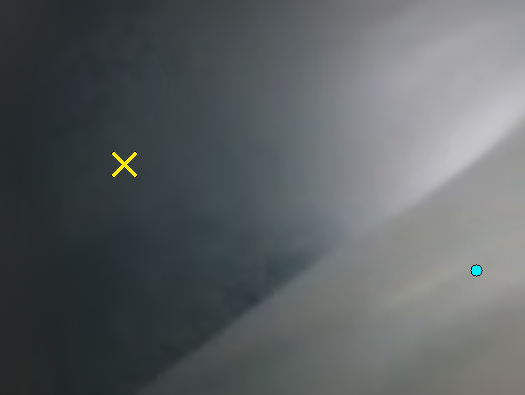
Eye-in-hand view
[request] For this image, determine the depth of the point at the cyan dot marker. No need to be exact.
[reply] Approximately 68 mm.
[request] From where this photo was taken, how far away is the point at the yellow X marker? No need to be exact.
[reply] Approximately 77 mm.
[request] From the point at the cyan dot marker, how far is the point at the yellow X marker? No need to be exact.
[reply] Approximately 36 mm.
